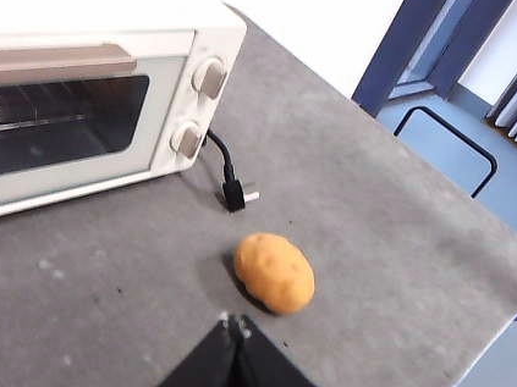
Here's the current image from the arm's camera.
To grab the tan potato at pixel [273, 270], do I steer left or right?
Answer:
right
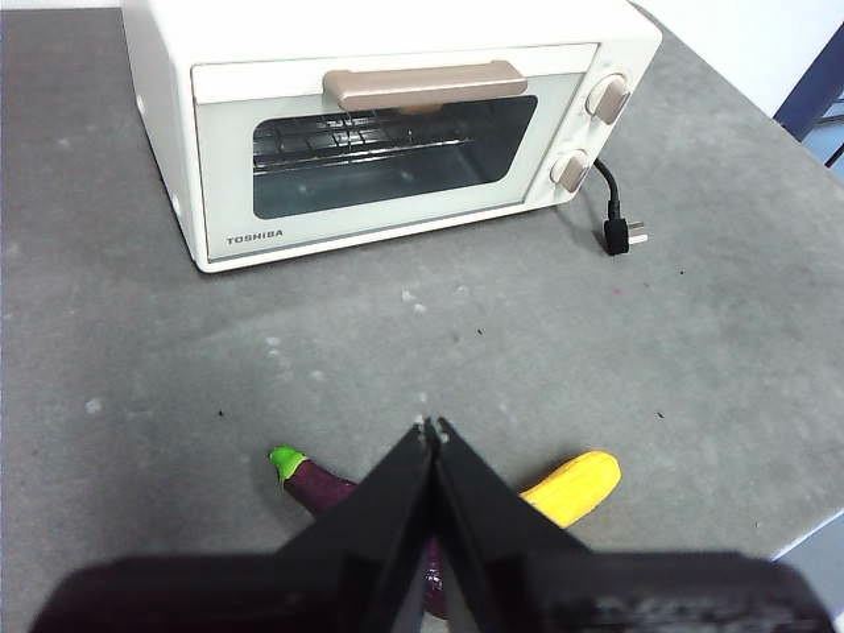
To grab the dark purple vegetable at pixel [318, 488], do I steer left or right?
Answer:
left
